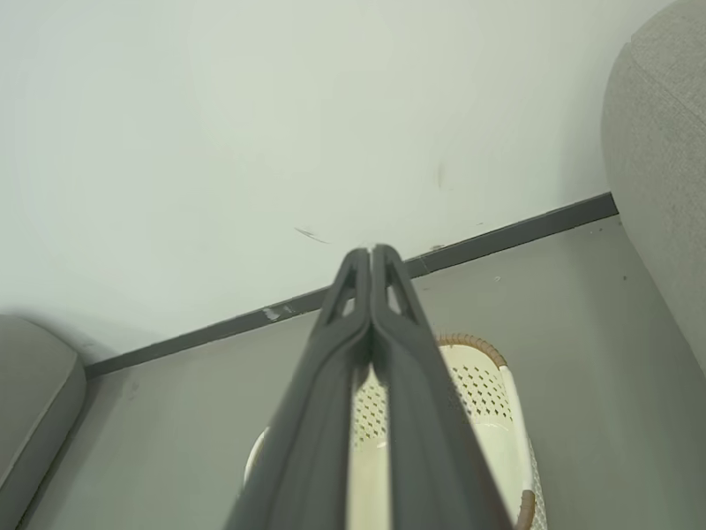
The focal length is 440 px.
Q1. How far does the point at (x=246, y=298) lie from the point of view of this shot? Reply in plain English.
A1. About 88.3 cm.

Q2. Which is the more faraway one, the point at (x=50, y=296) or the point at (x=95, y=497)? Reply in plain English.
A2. The more distant is the point at (x=50, y=296).

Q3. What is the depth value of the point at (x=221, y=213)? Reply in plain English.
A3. Estimated at 73.1 cm.

